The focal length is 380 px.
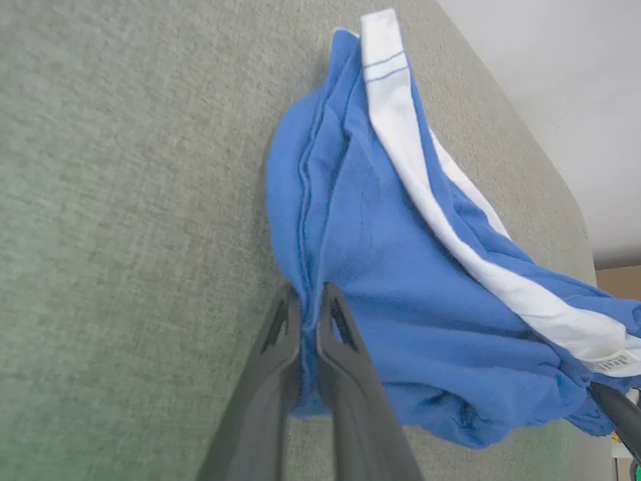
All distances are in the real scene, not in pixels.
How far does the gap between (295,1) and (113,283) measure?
145 millimetres

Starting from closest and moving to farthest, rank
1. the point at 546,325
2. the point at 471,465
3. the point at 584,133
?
the point at 546,325
the point at 471,465
the point at 584,133

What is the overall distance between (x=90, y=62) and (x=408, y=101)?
4.39 inches

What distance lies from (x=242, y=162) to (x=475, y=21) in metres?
0.475

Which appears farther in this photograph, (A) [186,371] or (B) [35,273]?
(A) [186,371]

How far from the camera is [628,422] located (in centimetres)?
24.4

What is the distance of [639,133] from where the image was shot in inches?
23.44

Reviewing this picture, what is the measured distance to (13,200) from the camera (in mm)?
88

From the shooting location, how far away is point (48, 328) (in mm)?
91

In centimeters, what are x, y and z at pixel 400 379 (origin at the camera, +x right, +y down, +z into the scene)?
(2.9, 5.0, 13.7)

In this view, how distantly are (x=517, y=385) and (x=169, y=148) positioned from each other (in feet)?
0.566

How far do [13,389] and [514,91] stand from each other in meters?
0.647

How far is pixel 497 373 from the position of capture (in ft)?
0.538

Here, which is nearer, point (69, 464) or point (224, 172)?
point (69, 464)

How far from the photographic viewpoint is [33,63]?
9.4 cm

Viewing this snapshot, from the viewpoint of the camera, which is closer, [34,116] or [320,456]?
[34,116]

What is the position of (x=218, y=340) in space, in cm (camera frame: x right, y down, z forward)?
(-3.2, 3.1, 11.9)

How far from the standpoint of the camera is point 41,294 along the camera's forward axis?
0.090 m

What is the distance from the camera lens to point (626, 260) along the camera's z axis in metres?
1.004

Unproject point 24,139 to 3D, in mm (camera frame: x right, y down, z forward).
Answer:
(-73, -25, 91)

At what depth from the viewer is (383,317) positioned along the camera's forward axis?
0.142m

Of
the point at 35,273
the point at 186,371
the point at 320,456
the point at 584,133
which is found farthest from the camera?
the point at 584,133

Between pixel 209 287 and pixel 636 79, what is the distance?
657mm
